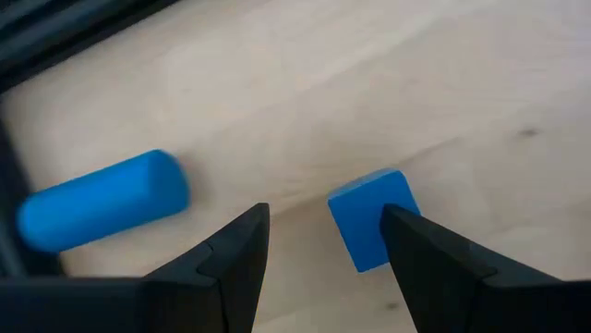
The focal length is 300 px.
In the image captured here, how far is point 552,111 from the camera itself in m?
0.125

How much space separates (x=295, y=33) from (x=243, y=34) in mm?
24

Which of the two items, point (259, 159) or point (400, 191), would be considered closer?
point (400, 191)

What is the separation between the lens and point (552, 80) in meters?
0.125

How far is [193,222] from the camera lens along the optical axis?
0.469 feet

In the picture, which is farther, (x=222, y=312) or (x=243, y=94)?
(x=243, y=94)

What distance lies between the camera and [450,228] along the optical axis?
131mm

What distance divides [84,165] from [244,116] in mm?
85

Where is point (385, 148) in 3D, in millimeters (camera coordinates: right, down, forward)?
(39, -9, 133)

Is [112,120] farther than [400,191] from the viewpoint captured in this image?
Yes

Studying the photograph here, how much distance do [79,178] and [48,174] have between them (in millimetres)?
43

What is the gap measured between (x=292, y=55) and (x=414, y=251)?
0.320 feet

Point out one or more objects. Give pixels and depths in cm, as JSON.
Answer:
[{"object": "blue cylinder", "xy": [102, 203], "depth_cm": 11.9}, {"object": "blue cube", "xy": [371, 217], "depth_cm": 10.9}]

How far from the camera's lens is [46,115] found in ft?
0.486

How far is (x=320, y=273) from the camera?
138 millimetres

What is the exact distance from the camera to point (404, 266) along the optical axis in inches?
3.49

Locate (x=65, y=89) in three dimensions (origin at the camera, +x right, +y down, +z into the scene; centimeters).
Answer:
(-11.5, -4.0, 14.7)

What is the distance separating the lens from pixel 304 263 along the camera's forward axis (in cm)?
13.8
